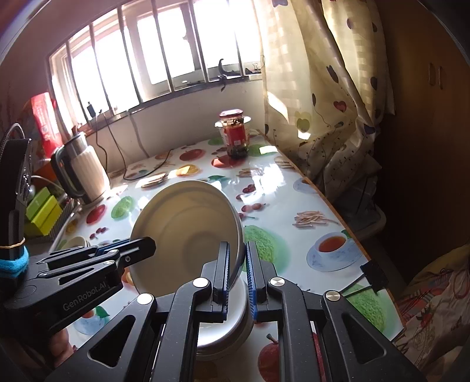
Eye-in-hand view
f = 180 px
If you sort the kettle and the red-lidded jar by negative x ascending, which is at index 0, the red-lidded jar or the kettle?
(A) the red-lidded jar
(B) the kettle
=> A
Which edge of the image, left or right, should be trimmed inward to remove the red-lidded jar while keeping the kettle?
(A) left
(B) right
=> B
